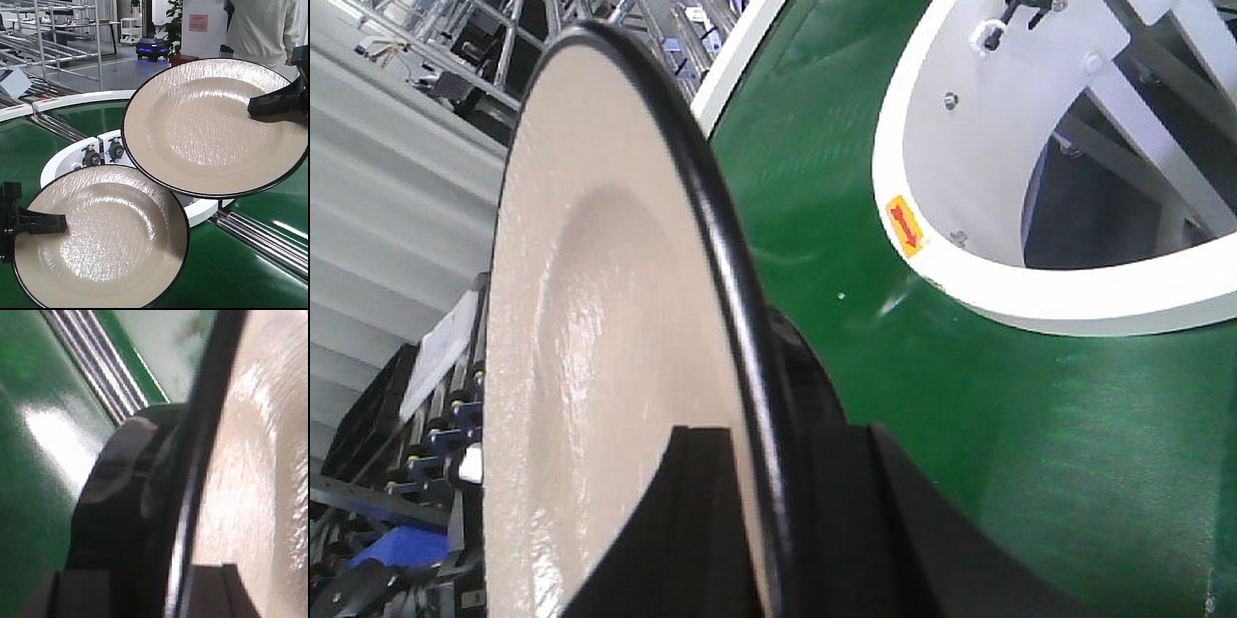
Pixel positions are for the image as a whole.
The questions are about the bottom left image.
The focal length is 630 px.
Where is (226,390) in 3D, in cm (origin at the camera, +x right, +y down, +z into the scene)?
(1.1, -1.1, 9.5)

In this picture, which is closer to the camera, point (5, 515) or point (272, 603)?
point (272, 603)

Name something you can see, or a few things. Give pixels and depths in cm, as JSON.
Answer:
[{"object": "disk", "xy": [293, 457], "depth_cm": 22.6}]

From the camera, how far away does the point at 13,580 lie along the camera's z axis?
16.65 inches

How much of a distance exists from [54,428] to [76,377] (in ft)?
0.291

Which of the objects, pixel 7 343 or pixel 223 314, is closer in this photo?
pixel 223 314

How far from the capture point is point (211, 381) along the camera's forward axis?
9.5 centimetres

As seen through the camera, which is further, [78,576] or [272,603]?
[272,603]

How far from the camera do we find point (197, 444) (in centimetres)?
9.1

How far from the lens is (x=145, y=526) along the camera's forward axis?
4.03 inches

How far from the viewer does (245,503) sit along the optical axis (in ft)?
0.664

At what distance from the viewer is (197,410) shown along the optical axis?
92 mm

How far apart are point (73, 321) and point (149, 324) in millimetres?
185

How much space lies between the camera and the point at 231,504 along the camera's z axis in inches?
7.54

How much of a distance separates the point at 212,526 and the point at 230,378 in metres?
0.093

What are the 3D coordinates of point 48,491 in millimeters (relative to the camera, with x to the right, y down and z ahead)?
(-81, 21, 485)

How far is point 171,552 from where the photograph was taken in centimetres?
8.7

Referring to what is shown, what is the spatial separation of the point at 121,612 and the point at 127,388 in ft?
1.881
